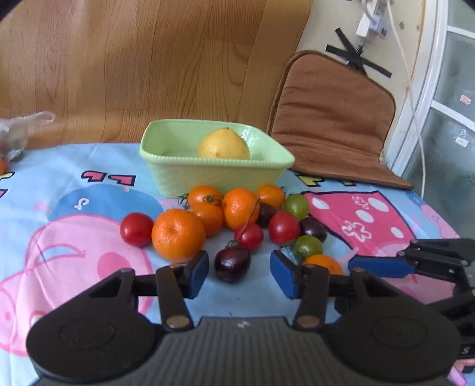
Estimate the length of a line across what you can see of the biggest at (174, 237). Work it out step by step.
Actual span: about 4.1 cm
Endpoints: (158, 254), (197, 215)
Span in pixels = sqrt((197 - 158)^2 + (254 - 215)^2) = 55 px
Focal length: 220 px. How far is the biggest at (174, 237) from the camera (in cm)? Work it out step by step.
Distance from the camera = focal length * actual span / span in pixels = 220 * 4.1 / 55 = 16.4 cm
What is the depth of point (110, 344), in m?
0.043
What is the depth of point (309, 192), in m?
0.297
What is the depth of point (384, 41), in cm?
36.0
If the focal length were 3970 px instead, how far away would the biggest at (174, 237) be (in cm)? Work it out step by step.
Distance from the camera = focal length * actual span / span in pixels = 3970 * 4.1 / 55 = 295.9 cm
